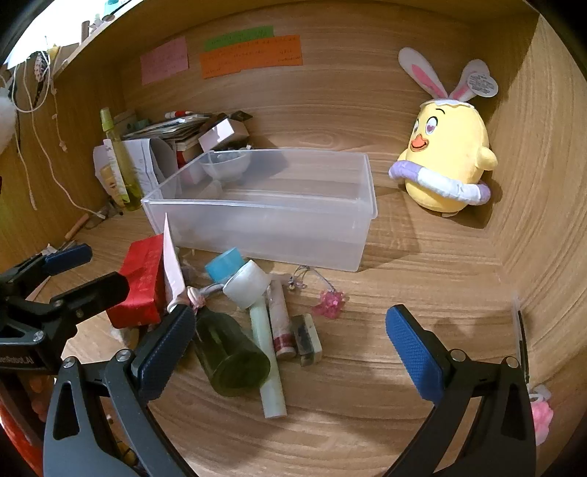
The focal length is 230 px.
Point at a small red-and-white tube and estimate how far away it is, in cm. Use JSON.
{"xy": [281, 323], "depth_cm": 17.5}
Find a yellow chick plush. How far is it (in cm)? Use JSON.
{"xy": [449, 157], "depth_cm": 21.9}
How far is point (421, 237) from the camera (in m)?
0.262
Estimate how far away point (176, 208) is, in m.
0.226
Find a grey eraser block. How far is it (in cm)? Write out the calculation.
Location: (307, 339)
Edges: (295, 342), (318, 336)
Span in the image = sqrt((318 - 295)^2 + (342 - 336)^2) = 24 px
Actual span ≈ 1.7 cm
Distance from the camera = focal length * actual span / span in the image = 230 * 1.7 / 24 = 16.3 cm
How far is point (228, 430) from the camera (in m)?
0.118
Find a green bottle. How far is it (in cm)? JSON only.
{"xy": [230, 358], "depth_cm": 11.6}
